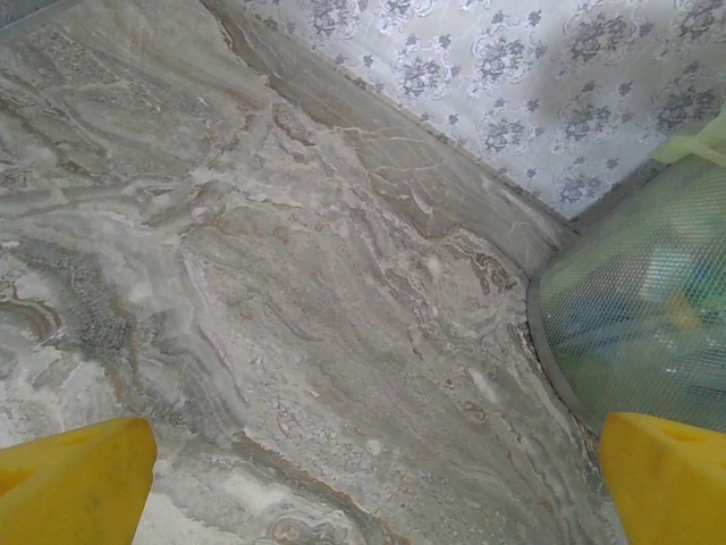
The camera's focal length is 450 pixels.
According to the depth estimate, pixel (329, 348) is 0.312 metres from the camera.
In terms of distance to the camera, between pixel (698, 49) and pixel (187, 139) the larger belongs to pixel (698, 49).
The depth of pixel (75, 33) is 0.343 metres.
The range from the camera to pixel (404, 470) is 0.294 metres.
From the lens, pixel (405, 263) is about 0.385 metres away.
